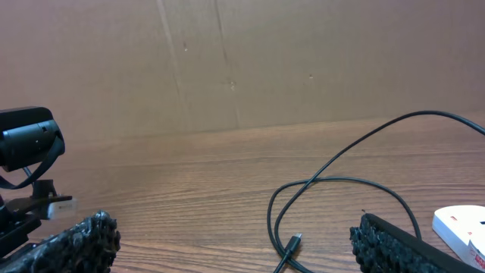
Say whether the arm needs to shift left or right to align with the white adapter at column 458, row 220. right
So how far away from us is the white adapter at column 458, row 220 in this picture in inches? 10.4 in.
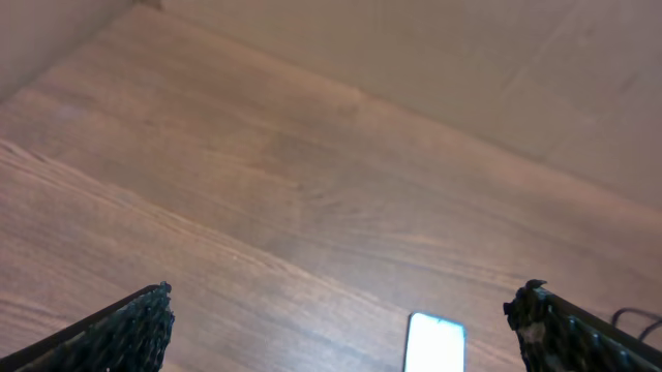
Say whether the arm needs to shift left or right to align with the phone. right
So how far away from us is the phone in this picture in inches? 17.5 in.
